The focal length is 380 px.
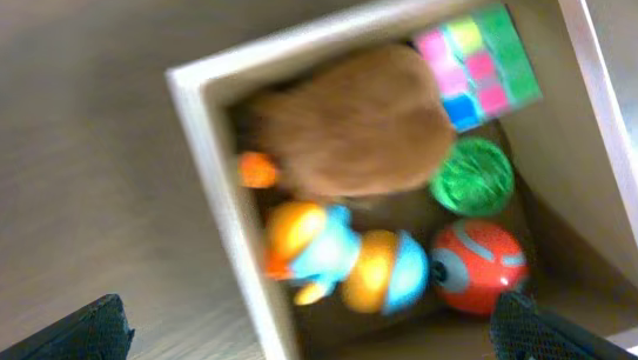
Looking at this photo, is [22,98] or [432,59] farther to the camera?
[22,98]

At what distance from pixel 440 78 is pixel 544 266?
158 mm

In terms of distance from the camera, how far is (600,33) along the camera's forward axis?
278 millimetres

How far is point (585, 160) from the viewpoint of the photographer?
0.199m

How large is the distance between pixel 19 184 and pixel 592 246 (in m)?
0.378

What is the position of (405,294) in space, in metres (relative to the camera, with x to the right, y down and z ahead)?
(0.051, 0.068, 0.226)

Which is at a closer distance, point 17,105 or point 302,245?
point 302,245

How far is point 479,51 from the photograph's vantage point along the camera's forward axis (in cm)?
21.7

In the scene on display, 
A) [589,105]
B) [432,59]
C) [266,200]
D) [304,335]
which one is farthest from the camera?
[304,335]

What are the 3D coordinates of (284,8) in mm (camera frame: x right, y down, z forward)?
(-25, -123, 274)

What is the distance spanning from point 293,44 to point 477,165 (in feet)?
0.486

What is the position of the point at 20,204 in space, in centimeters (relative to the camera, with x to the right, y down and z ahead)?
(-21.6, 1.7, 27.1)

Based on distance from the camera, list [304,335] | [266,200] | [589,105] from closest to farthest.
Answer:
[589,105], [266,200], [304,335]

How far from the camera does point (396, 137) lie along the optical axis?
19.5 cm

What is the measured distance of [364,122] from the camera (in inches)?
7.60

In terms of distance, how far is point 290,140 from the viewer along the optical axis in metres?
0.203

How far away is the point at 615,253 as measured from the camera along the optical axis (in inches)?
7.91

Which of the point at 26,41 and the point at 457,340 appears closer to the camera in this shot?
the point at 457,340

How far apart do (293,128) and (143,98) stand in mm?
136

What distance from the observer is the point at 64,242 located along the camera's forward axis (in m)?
0.272

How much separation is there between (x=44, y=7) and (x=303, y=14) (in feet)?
0.617

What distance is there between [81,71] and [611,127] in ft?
1.074

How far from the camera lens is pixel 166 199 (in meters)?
0.273
